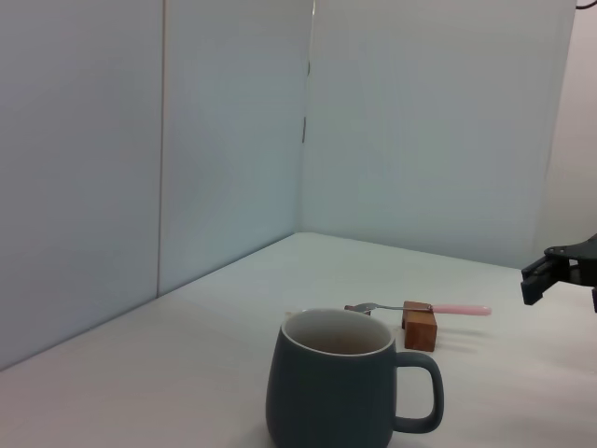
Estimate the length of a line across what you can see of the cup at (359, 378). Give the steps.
Physical span ~ 12.0 cm
Edge pixels: (270, 378), (440, 378)
Span in pixels = 440 - 270 = 170 px
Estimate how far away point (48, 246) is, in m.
0.508
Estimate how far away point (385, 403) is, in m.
0.380
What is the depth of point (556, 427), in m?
0.464
